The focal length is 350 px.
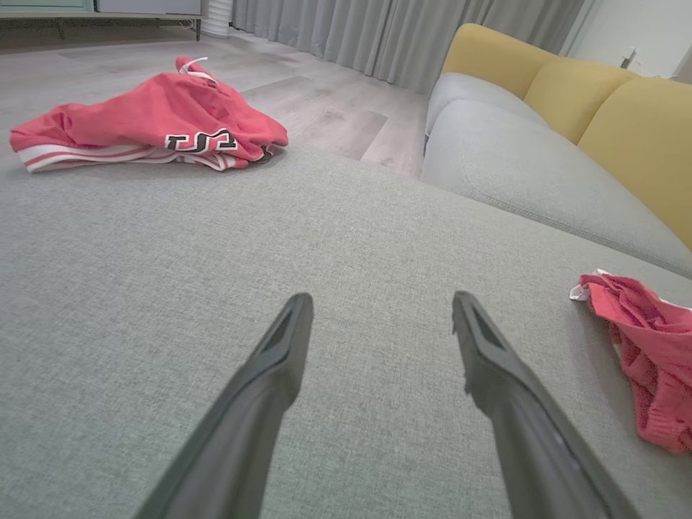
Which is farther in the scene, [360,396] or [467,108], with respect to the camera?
[467,108]

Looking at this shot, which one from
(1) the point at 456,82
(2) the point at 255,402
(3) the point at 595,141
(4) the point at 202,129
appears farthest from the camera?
(1) the point at 456,82

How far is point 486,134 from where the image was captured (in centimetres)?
93.0

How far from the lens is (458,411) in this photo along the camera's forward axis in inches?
7.64

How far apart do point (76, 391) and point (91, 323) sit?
1.54 inches

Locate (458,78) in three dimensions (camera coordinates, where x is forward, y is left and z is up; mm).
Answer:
(2160, -701, 1127)

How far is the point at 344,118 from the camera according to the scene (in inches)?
79.99

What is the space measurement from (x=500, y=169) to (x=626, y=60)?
78.09 inches

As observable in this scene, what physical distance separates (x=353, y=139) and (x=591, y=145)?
1046 millimetres

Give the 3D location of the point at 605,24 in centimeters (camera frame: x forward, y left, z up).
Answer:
(229.6, -181.2, 166.4)

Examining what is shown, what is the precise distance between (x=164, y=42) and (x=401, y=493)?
2.886 m

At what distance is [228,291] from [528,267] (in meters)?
0.268

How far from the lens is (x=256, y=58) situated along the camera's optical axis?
2.707m

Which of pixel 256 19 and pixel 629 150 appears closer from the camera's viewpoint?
pixel 629 150

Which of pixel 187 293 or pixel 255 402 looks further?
pixel 187 293

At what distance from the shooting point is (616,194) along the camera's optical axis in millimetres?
787

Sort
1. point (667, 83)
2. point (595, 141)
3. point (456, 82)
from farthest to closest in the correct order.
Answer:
1. point (456, 82)
2. point (595, 141)
3. point (667, 83)

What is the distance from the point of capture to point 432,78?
11.167 feet

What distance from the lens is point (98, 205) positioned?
27.3 centimetres

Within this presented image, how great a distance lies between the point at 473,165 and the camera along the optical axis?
0.730 m

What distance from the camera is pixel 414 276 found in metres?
0.276

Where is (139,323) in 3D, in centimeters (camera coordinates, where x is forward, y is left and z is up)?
(20.2, 11.3, -3.5)

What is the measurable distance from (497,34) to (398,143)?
1.384 meters
